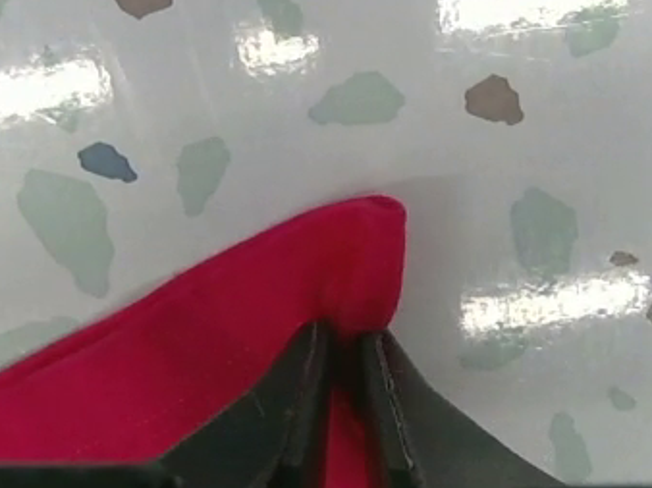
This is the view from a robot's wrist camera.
Question: The surface at [380, 294] is how far from the camera?
1: 6 cm 2: 10 cm 3: 15 cm
Answer: 3

Question: Between the surface at [560, 431] and the surface at [475, 467], which is at greater depth?
1: the surface at [560, 431] 2: the surface at [475, 467]
Answer: 1

Question: Depth reading at the surface at [487, 342]?
1: 26 cm 2: 15 cm 3: 9 cm
Answer: 2

Question: Looking at this photo, what's the depth of the surface at [479, 51]?
1: 24 cm 2: 14 cm
Answer: 2

